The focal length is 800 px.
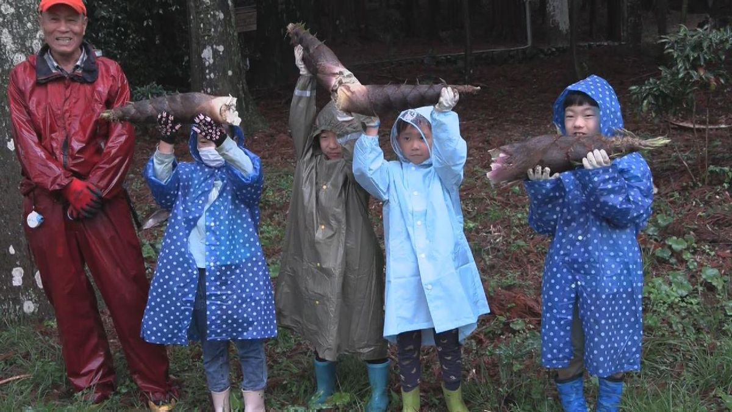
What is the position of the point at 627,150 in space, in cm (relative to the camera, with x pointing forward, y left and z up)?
(357, -118, 25)

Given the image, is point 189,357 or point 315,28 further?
point 315,28

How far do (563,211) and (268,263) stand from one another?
3260 millimetres

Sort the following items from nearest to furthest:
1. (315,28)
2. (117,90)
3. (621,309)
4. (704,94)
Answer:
(621,309) → (117,90) → (704,94) → (315,28)

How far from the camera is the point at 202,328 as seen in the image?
14.3 feet

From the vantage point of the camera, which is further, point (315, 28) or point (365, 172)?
point (315, 28)

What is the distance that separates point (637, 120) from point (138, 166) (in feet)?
20.9

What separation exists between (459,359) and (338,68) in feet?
5.57

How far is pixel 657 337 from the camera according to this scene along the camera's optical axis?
501cm

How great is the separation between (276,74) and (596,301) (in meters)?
13.2

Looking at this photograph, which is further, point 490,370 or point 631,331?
point 490,370

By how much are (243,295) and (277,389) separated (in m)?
0.94

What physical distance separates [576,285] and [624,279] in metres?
0.22

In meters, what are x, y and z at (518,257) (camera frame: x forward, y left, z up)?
(6.40, -1.23, -0.41)

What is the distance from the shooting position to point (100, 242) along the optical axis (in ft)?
15.0

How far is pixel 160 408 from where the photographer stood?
4.67 m

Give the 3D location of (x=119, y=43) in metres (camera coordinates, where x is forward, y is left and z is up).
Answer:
(13.07, 4.05, 2.67)

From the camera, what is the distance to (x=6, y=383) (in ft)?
16.8

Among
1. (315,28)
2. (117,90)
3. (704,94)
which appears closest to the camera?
(117,90)

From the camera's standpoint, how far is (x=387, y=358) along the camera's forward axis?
448 centimetres

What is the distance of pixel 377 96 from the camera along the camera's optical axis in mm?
3979

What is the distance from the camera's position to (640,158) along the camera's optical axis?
3852 mm

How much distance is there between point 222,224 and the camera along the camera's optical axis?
14.0 ft
